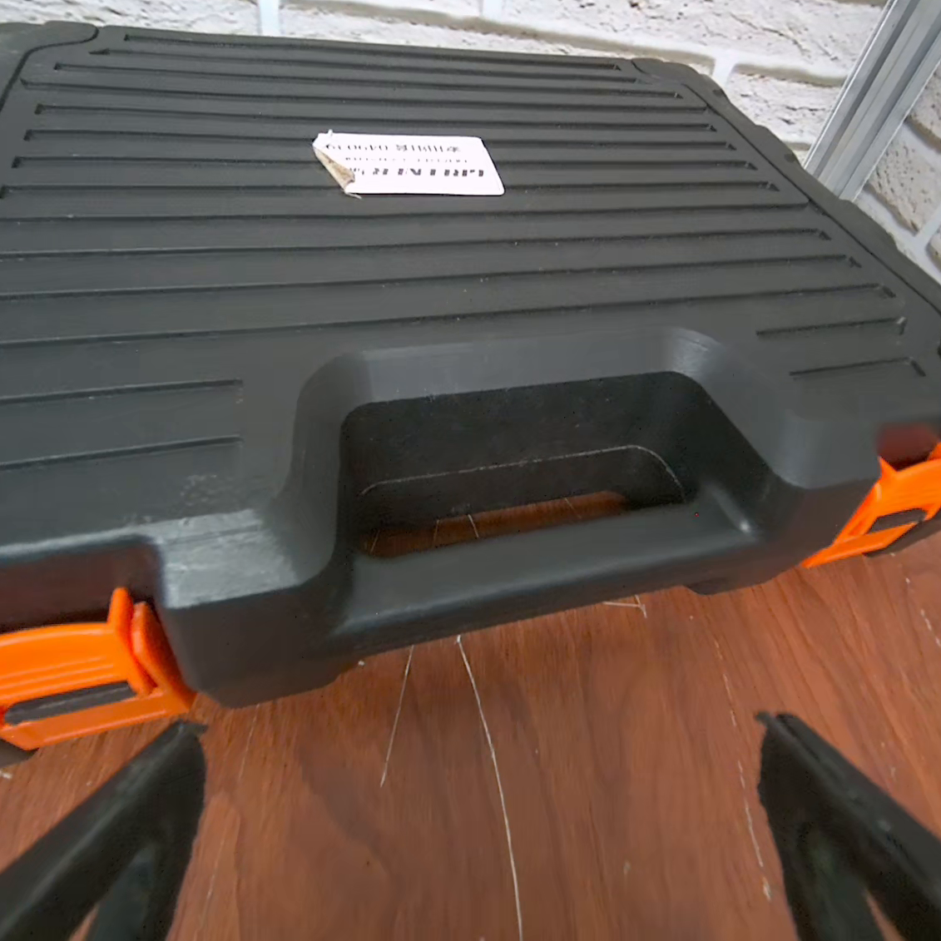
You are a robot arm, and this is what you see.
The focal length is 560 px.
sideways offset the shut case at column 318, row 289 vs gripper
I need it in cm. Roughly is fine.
left 4
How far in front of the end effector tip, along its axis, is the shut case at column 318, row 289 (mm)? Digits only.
84
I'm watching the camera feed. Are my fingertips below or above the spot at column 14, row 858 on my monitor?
above
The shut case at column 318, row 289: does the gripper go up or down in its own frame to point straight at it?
up
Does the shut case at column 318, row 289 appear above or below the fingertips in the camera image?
above
